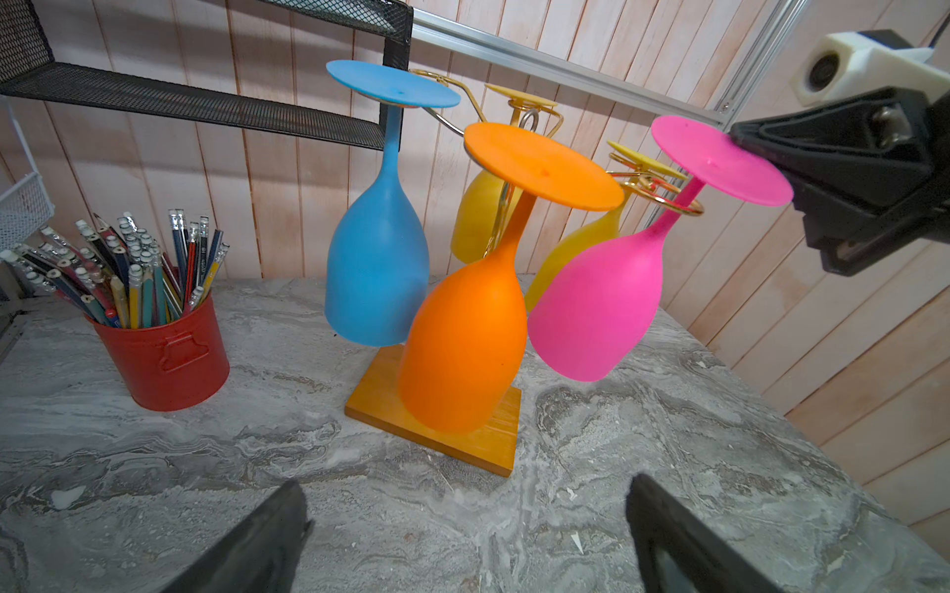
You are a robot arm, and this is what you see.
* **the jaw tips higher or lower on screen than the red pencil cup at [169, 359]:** lower
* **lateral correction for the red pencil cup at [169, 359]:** left
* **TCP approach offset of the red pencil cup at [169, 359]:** 8in
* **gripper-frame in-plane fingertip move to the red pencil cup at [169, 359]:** 11in to the left, then 4in down
